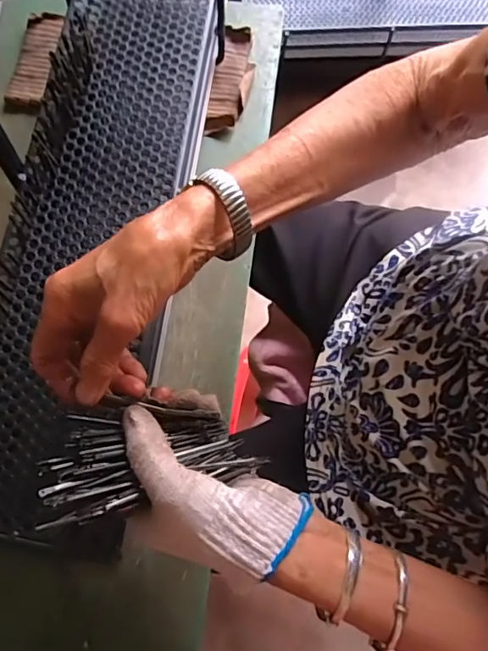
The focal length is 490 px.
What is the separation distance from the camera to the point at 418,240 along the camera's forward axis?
0.525 m

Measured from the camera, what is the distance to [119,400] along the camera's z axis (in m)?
0.312

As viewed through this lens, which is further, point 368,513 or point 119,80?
point 119,80

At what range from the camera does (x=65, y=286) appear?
281 millimetres

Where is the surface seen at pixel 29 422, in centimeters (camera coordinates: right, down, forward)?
(-16.8, 7.6, 36.1)

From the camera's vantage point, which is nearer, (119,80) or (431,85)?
(431,85)

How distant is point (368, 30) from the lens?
109.8 cm

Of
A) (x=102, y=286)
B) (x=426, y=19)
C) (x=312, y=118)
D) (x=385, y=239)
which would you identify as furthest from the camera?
(x=426, y=19)

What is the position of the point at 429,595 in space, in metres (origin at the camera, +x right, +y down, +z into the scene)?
(0.107, 0.160, 0.297)

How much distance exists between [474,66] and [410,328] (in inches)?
7.20

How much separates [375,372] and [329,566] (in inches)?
7.37

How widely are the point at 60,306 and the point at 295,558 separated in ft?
0.648

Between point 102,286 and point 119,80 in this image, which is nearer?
point 102,286

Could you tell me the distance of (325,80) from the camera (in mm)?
1260

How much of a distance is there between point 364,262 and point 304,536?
33.8 cm

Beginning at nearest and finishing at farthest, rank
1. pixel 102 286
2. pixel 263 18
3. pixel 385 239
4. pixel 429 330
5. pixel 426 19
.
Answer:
pixel 102 286 < pixel 429 330 < pixel 385 239 < pixel 263 18 < pixel 426 19

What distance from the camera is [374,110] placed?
1.204ft

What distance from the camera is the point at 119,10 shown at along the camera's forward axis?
54.4cm

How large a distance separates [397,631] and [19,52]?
67.0 centimetres

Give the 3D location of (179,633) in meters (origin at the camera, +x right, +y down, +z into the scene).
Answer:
(-0.057, 0.266, 0.403)

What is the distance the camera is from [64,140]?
1.447ft

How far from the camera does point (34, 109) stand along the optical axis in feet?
1.823
